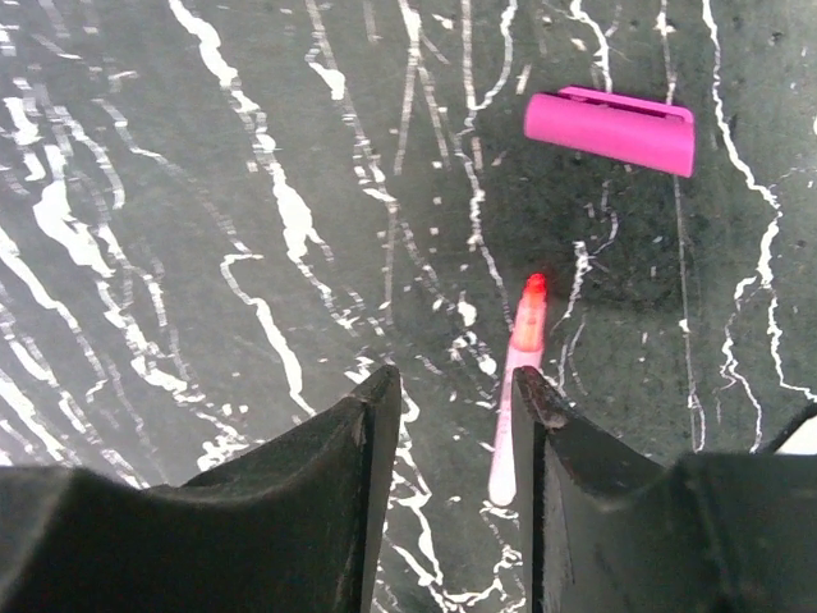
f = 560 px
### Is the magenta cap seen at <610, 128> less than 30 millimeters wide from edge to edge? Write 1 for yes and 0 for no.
1

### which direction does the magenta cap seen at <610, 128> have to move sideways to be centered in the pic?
Left.

